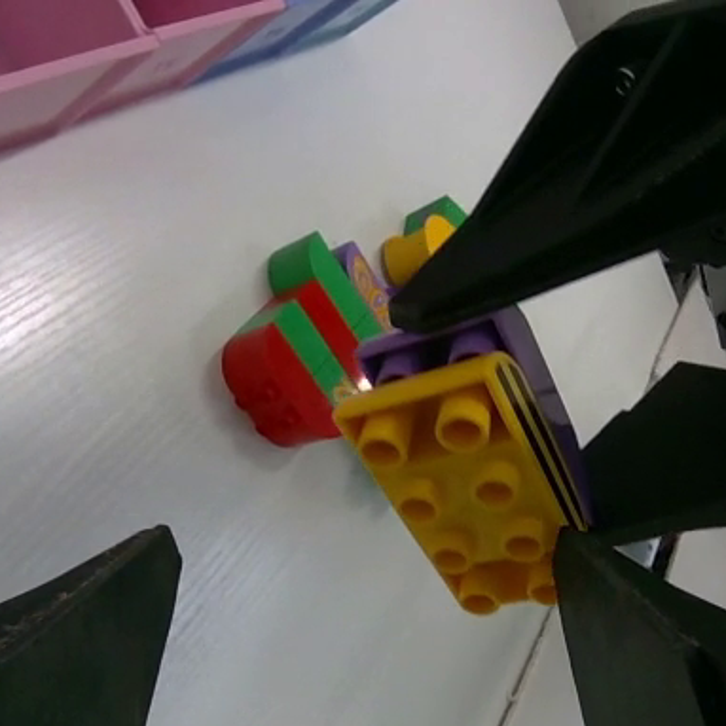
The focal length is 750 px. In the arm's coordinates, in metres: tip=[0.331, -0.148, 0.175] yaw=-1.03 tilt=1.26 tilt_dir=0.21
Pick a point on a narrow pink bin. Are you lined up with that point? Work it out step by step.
Narrow pink bin: at (2, 99)
Spot straight below the gripper: (33, 594)
Error right in the image ≈ -0.050 m
Error up in the image ≈ 0.138 m
Image right, in the arm's axes = (cos(yaw), sin(yaw)) = (cos(-1.03), sin(-1.03)) = (0.515, -0.857)
Image up, in the arm's axes = (-sin(yaw), cos(yaw)) = (0.857, 0.515)
Move = error right × image right + error up × image up = -0.050 × (0.515, -0.857) + 0.138 × (0.857, 0.515) = (0.093, 0.114) m
New position = tip + move = (0.331, -0.148) + (0.093, 0.114) = (0.424, -0.034) m
Distance to move = √(0.093² + 0.114²) = 0.147 m
Lined up (within 0.02 m)? 0.147 ≥ 0.02, so no
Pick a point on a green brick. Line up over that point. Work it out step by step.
Green brick: at (446, 207)
Spot straight below the gripper: (33, 594)
Error right in the image ≈ 0.202 m
Error up in the image ≈ 0.235 m
Image right, in the arm's axes = (cos(yaw), sin(yaw)) = (cos(-1.03), sin(-1.03)) = (0.515, -0.857)
Image up, in the arm's axes = (-sin(yaw), cos(yaw)) = (0.857, 0.515)
Move = error right × image right + error up × image up = 0.202 × (0.515, -0.857) + 0.235 × (0.857, 0.515) = (0.305, -0.052) m
New position = tip + move = (0.331, -0.148) + (0.305, -0.052) = (0.636, -0.200) m
Distance to move = √(0.305² + (-0.052)²) = 0.309 m
Lined up before moving (within 0.02 m)? 0.309 ≥ 0.02, so no
